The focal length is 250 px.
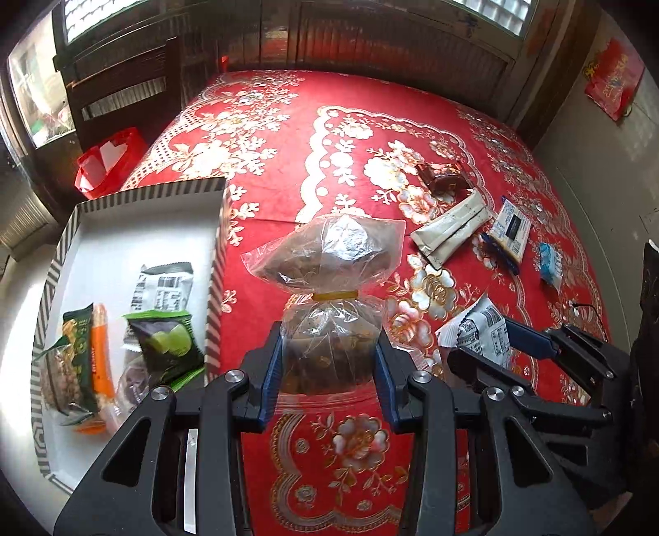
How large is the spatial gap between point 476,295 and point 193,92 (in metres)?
0.79

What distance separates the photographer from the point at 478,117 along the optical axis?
0.50 metres

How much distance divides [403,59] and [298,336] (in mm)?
746

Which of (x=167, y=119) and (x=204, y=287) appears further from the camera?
(x=167, y=119)

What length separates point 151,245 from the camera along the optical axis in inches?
8.71

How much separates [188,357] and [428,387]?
0.15 meters

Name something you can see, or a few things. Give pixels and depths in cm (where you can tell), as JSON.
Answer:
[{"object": "red floral cloth", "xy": [330, 144], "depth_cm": 32.8}, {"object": "barcode", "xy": [165, 289], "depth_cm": 18.2}, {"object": "dark wooden chair", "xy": [124, 78]}, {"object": "orange stick packet", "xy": [101, 355]}, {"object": "red bag", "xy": [107, 161]}]

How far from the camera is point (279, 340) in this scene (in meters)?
0.10

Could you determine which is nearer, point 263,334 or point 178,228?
point 263,334

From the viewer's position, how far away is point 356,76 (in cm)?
49.8

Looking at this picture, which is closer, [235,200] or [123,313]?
[123,313]

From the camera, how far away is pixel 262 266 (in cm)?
12.2

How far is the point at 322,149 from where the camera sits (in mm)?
320

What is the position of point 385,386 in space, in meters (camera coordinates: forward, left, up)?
(0.081, -0.021, -0.041)

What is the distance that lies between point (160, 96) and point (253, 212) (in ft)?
1.81

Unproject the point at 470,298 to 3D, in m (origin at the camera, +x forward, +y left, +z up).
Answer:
(0.235, -0.151, -0.031)

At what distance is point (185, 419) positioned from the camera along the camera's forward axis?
0.06 meters

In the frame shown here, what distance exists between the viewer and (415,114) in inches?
16.56
